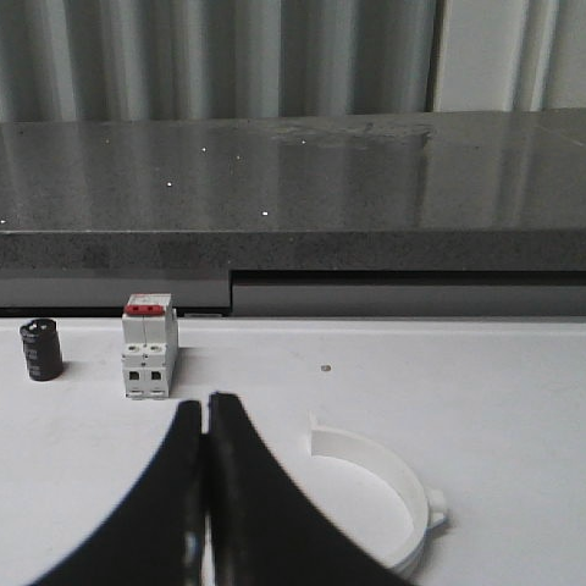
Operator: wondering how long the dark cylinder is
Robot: 5.3 centimetres
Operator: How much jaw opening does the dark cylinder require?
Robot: 2.7 centimetres
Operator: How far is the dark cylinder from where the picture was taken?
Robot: 49.6 centimetres
